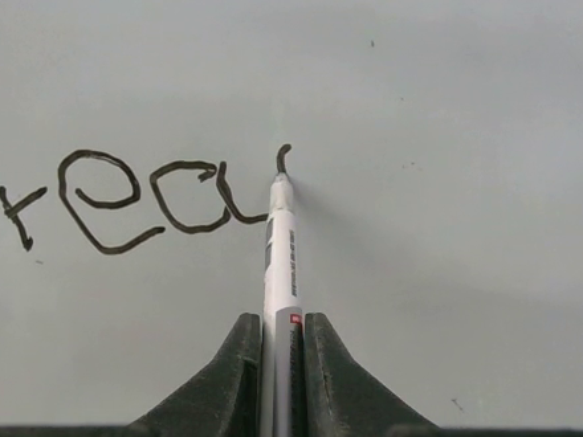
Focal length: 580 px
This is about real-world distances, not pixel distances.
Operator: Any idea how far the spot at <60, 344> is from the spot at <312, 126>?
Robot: 14.9 cm
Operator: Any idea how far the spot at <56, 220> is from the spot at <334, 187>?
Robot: 10.8 cm
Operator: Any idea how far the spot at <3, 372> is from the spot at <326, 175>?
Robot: 17.6 cm
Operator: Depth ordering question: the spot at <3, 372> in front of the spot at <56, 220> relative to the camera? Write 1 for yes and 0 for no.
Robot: 0
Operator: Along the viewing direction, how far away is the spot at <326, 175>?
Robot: 21.2 cm
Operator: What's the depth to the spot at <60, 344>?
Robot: 25.1 cm
